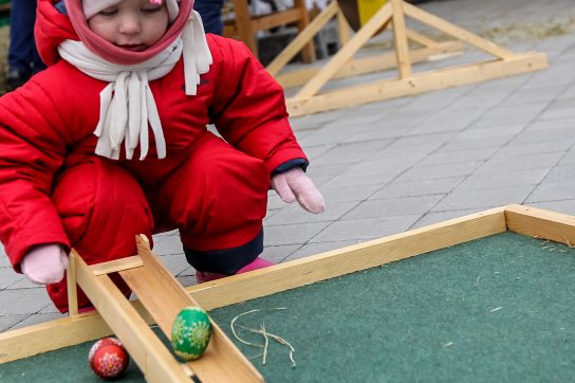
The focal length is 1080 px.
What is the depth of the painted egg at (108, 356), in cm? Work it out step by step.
Endpoints: (108, 337), (108, 380)
Actual size ~ 7.2 cm
Size in the image = 380 - 337 = 43 px
Depth = focal length * actual size / size in the image = 1080 * 7.2 / 43 = 180.8 cm
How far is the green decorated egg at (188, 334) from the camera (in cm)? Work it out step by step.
Endpoints: (191, 306), (191, 361)
Actual size ~ 8.7 cm
Size in the image = 361 - 306 = 55 px
Depth = focal length * actual size / size in the image = 1080 * 8.7 / 55 = 170.8 cm
